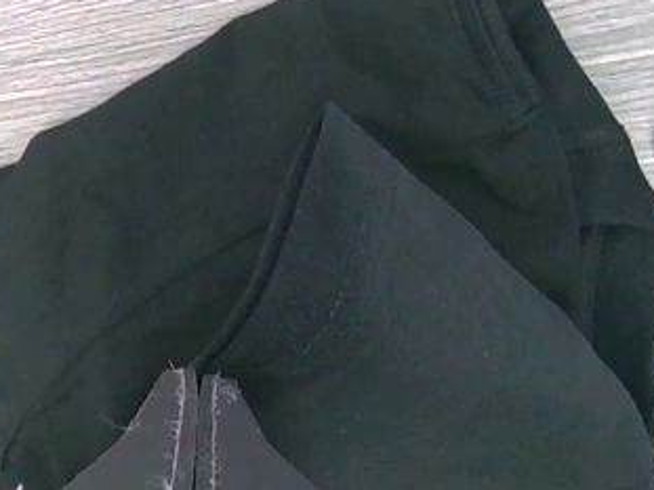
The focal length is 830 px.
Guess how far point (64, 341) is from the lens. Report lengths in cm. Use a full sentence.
The camera sees point (64, 341) at a depth of 29.2 centimetres.
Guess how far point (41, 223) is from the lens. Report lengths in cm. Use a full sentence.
The camera sees point (41, 223) at a depth of 28.7 centimetres.
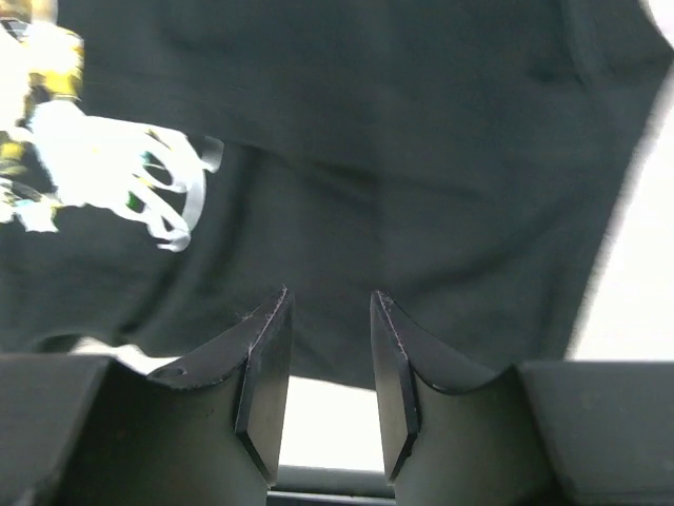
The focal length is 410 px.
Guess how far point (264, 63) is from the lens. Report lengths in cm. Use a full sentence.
The camera sees point (264, 63) at a depth of 17.9 centimetres.
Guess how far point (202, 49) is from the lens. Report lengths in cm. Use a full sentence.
The camera sees point (202, 49) at a depth of 18.3 centimetres.
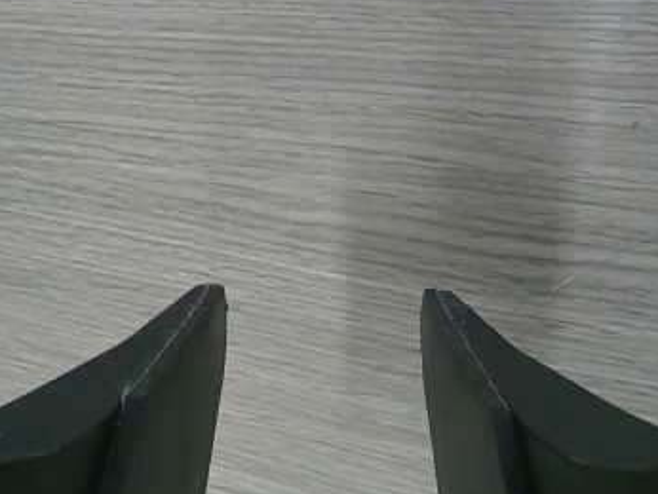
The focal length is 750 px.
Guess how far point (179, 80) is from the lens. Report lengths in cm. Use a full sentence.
The camera sees point (179, 80) at a depth of 21.8 centimetres.
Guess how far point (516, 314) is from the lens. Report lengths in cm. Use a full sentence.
The camera sees point (516, 314) at a depth of 19.3 centimetres.
